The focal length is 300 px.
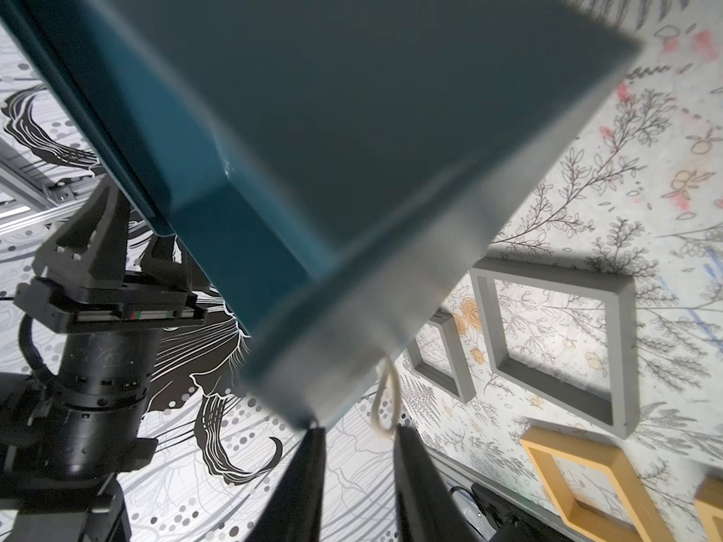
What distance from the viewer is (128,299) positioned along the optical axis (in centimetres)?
20.5

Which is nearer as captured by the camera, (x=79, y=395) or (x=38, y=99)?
(x=79, y=395)

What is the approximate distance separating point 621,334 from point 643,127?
0.358 ft

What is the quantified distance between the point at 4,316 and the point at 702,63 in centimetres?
87.6

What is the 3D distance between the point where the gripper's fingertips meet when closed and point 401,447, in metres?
0.017

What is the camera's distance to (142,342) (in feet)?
0.742

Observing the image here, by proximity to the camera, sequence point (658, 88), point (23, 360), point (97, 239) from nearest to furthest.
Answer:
point (658, 88), point (97, 239), point (23, 360)

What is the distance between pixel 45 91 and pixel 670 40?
2.120ft

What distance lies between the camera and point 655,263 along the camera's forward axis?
6.70 inches

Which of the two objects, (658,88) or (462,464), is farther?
(462,464)

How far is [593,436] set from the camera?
10.18 inches

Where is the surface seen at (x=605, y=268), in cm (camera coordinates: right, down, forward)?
(15.5, -0.2, 19.4)

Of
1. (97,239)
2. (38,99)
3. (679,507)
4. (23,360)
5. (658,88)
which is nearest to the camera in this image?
(658,88)

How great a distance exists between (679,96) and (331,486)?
74.2 centimetres

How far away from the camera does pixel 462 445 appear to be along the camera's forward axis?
48.2cm

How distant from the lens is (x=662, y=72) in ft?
0.453

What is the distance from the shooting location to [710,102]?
130 millimetres

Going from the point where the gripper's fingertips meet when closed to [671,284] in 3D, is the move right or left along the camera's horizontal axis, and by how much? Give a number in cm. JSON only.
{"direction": "right", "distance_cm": 17.1}

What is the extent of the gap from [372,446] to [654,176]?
0.688 metres

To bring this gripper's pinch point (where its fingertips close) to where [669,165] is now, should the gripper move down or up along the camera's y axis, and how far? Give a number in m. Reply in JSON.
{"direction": "up", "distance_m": 0.099}

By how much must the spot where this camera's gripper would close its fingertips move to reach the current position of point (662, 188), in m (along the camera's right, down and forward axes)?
(0.153, -0.090, 0.059)

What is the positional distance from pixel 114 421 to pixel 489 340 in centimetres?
31.8

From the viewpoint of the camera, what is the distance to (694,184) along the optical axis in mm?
144

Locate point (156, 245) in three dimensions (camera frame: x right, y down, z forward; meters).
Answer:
(-0.181, -0.022, 0.266)

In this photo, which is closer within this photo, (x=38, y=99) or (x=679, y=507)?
(x=679, y=507)

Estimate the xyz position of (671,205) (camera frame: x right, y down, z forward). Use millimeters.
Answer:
(156, -31, 154)

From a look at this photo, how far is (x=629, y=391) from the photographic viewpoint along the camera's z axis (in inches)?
7.95
